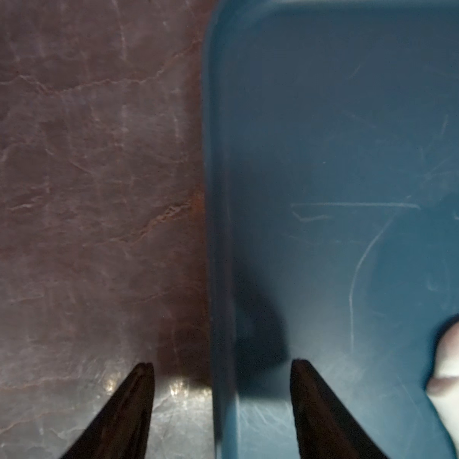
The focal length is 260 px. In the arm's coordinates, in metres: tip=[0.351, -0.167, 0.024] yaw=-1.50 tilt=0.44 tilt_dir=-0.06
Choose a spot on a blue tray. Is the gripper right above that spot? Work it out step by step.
Blue tray: pixel (399, 125)
Spot straight below the gripper: (221, 361)
Error right in the image ~ 0.070 m
Error up in the image ~ 0.087 m
Image right, in the arm's axes = (cos(yaw), sin(yaw)) = (cos(-1.50), sin(-1.50)) = (0.071, -0.997)
Image up, in the arm's axes = (-sin(yaw), cos(yaw)) = (0.997, 0.071)
Move = error right * image right + error up * image up = 0.070 * (0.071, -0.997) + 0.087 * (0.997, 0.071) = (0.092, -0.064) m
Goal = tip + move = (0.351, -0.167) + (0.092, -0.064) = (0.443, -0.231) m
Length of the move = sqrt(0.092**2 + (-0.064)**2) = 0.112 m
Lined up (within 0.02 m)? 0.112 >= 0.02, so no
